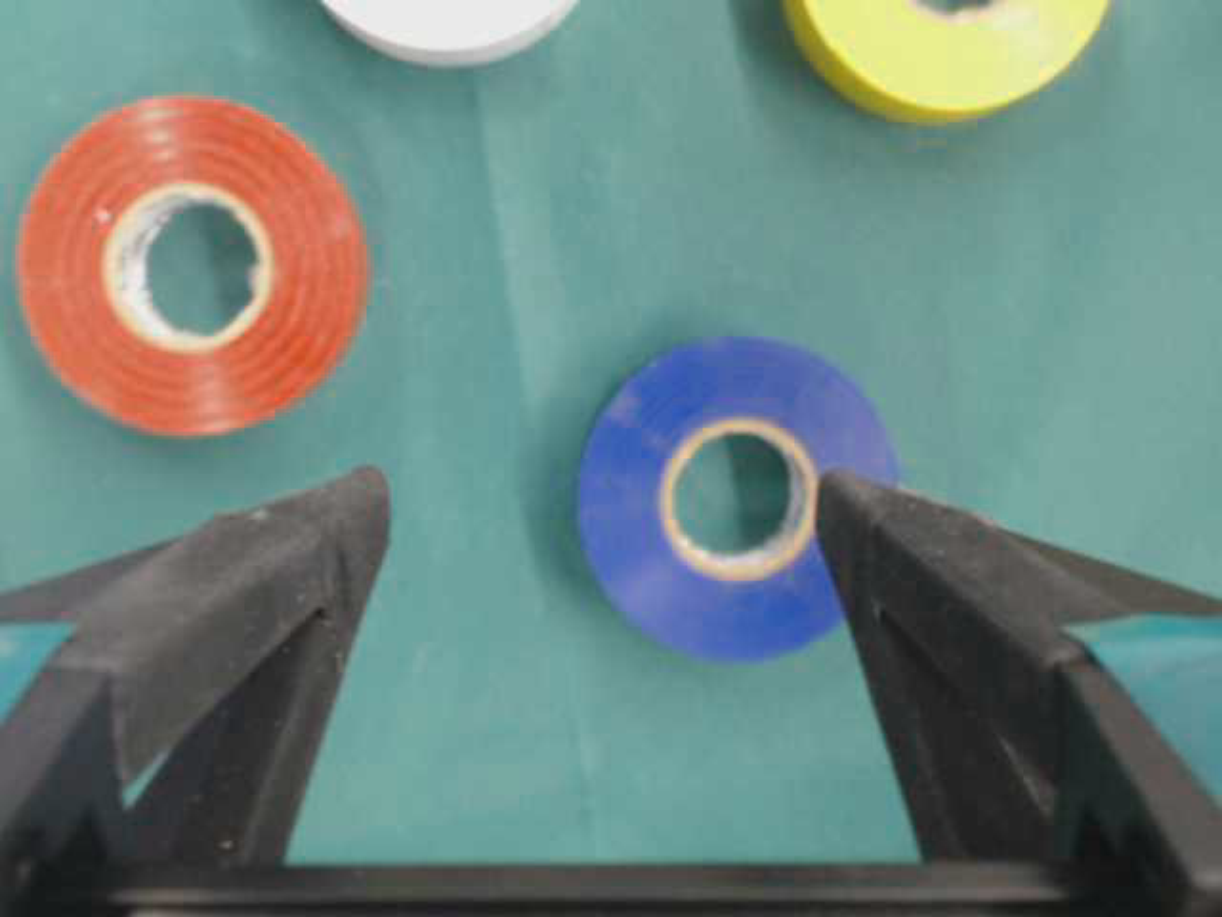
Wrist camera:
Q1. What's the as-the-crow-flies distance from the red roll at pixel (159, 157) to the yellow tape at pixel (919, 65)? Tell me briefly.
A1. Approximately 7in.

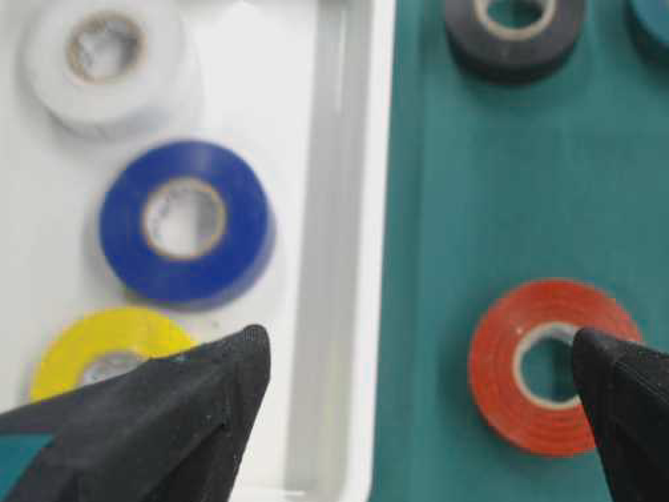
Q2. What's the as-the-crow-flies distance from the white tape roll at pixel (112, 67) to the blue tape roll at pixel (213, 276)? Tell me briefly.
A2. Approximately 5in.

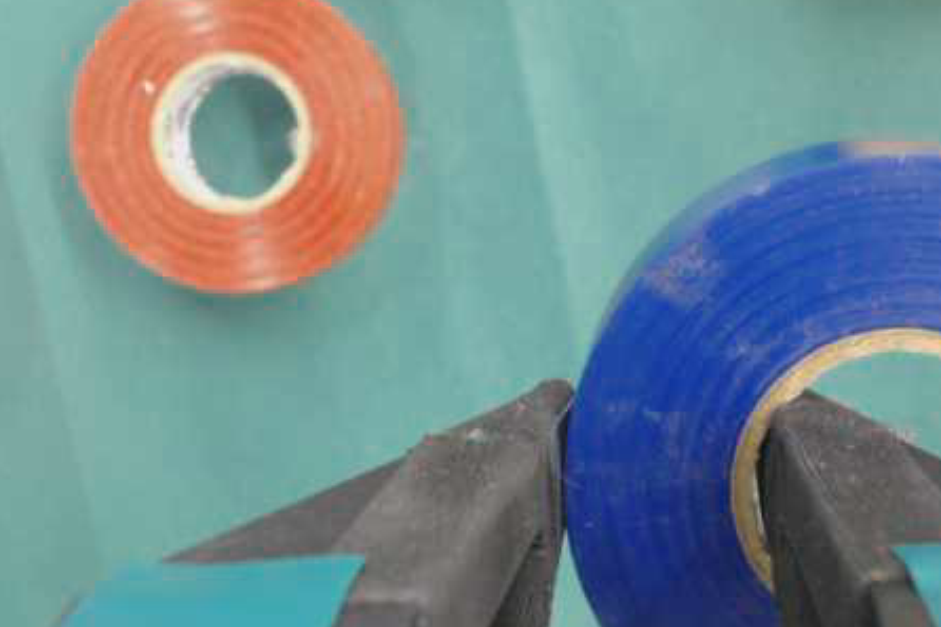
Q3. What's the as-the-crow-flies distance from the blue tape roll at pixel (826, 245) to the red roll at pixel (201, 28)? Tell me briefly.
A3. Approximately 9in.

